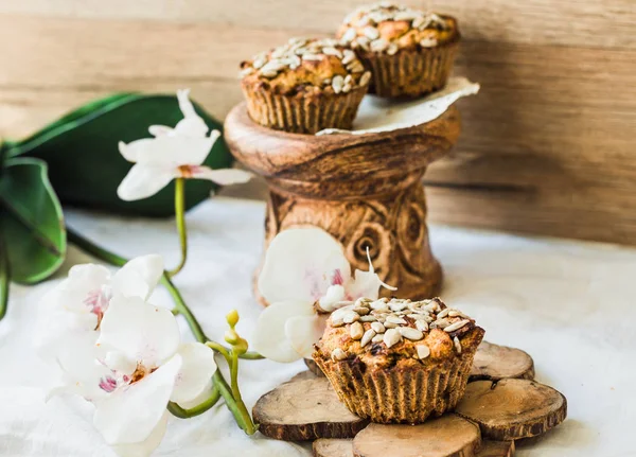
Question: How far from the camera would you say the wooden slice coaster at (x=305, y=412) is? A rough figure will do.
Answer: 0.61 metres.

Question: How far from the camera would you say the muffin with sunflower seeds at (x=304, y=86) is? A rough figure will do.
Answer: 0.69 metres.

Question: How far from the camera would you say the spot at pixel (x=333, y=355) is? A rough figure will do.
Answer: 0.59 metres.

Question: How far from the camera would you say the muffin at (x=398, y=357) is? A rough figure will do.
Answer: 0.59 metres.

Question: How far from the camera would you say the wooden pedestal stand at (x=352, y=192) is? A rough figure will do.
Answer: 0.70 metres.

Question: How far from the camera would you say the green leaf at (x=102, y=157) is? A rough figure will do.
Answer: 0.84 metres.

